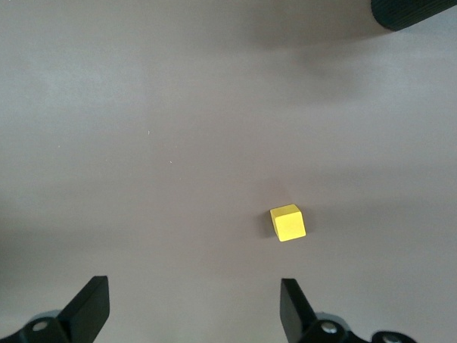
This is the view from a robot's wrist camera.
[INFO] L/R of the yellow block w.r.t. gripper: right
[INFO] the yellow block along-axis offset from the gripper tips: 14.3 inches
